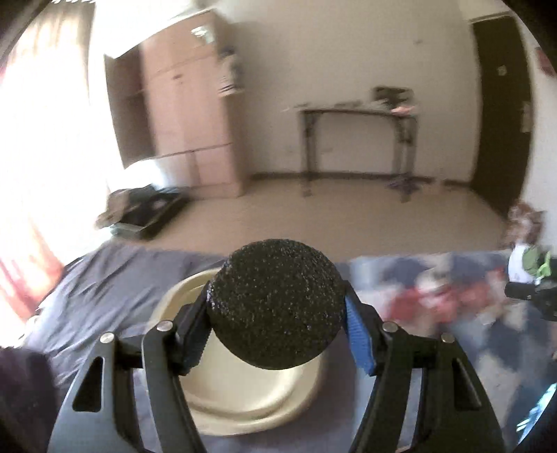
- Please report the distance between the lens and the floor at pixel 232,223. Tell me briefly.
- 132cm or so.
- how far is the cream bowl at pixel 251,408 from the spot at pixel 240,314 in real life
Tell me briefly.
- It's about 20cm.
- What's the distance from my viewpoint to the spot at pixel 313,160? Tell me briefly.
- Maybe 172cm.
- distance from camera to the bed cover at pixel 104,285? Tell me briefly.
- The bed cover at pixel 104,285 sits about 34cm away.
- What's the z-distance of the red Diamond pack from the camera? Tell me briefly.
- I don't see a red Diamond pack.
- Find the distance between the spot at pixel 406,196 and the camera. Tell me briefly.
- I'd estimate 144cm.
